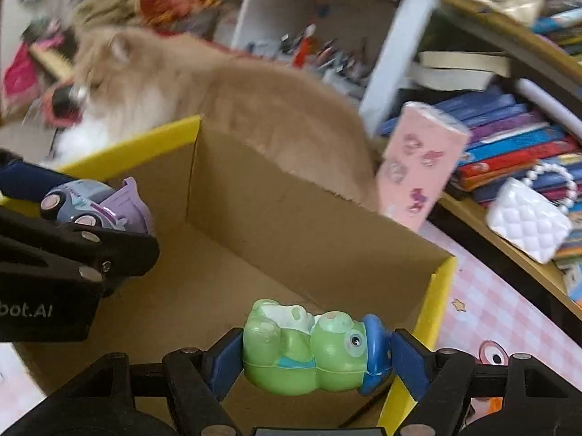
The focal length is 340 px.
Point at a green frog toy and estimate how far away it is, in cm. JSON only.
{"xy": [295, 350], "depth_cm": 13.1}
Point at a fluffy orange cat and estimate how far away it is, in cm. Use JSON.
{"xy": [139, 80], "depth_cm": 30.3}
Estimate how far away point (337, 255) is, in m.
0.264
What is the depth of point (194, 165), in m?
0.286
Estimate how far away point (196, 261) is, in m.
0.300
